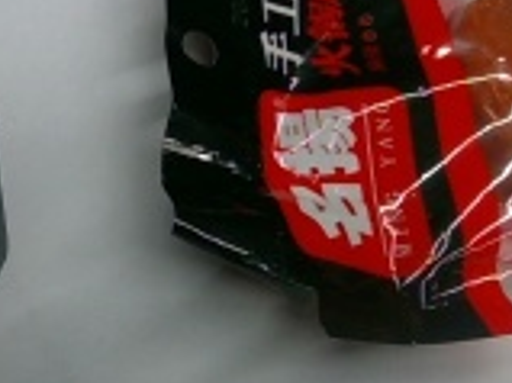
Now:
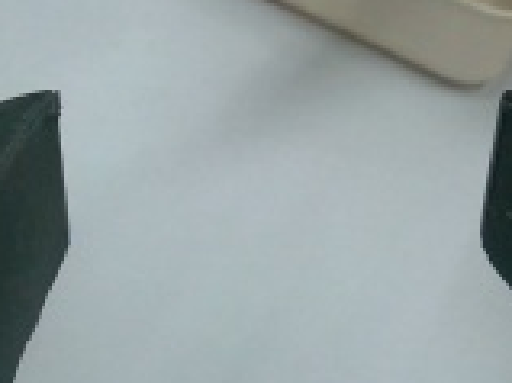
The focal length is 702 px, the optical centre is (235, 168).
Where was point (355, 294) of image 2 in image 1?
out of view
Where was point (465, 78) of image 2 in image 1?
out of view
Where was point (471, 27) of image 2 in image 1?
out of view
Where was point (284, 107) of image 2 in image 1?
out of view
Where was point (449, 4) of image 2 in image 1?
out of view
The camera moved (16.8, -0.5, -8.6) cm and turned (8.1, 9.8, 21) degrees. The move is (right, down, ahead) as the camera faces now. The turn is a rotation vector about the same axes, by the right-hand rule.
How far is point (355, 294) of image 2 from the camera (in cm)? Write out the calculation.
Same point in image 1: out of view, so can't triangulate
Depth by eye ≈ 26.4 cm
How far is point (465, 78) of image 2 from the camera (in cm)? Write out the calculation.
Same point in image 1: out of view, so can't triangulate
Depth by eye ≈ 36.3 cm
